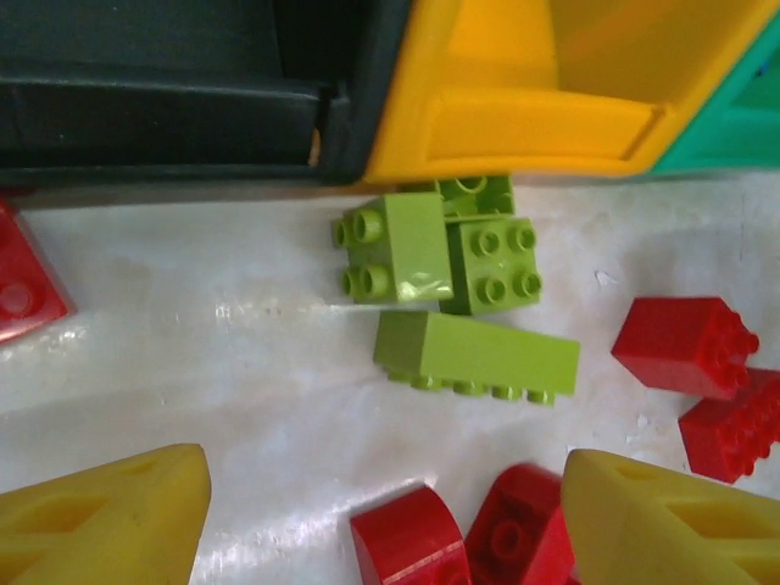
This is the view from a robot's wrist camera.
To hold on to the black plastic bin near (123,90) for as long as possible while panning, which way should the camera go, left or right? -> left
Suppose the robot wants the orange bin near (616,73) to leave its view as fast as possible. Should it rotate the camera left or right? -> left
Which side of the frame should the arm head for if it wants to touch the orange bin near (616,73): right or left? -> right
